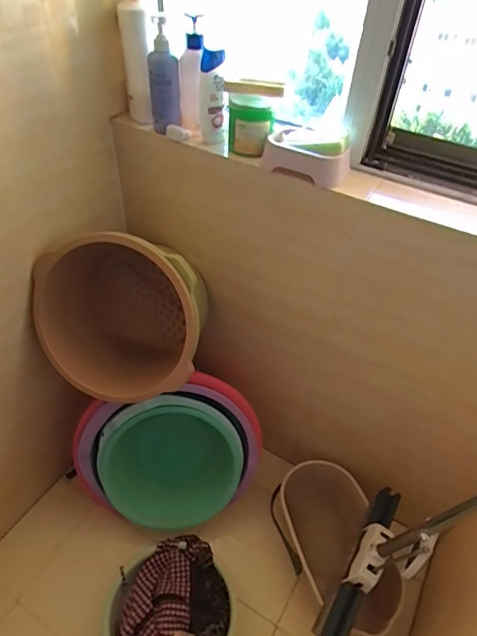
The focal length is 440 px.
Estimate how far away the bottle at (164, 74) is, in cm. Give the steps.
Edge pixels: (158, 14), (164, 134)
Real span ≈ 24.3 cm
Span in pixels = sqrt((164 - 158)^2 + (134 - 14)^2) = 120 px
Depth = focal length * real span / span in pixels = 440 * 24.3 / 120 = 89.1 cm
